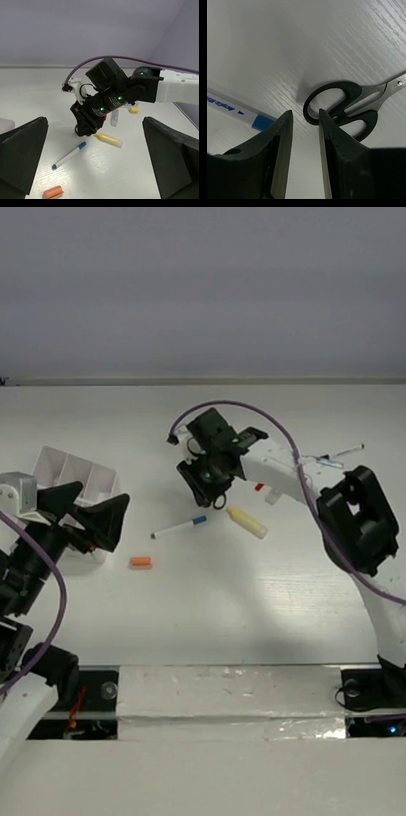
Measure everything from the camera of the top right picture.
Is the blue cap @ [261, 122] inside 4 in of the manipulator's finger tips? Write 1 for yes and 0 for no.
1
